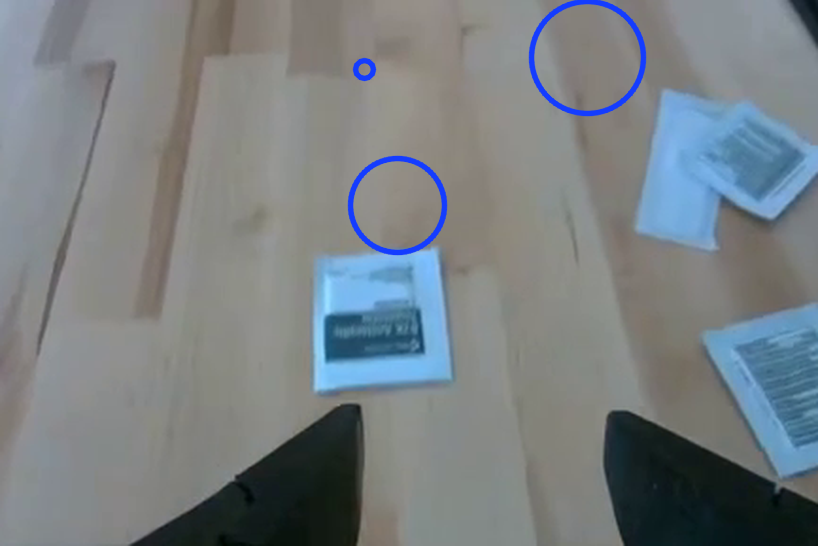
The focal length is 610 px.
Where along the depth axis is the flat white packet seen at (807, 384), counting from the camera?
about 21.9 centimeters
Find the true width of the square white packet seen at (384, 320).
about 4.9 centimeters
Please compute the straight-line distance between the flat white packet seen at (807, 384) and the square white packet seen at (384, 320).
about 15.6 centimeters
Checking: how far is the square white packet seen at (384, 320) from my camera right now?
about 23.2 centimeters
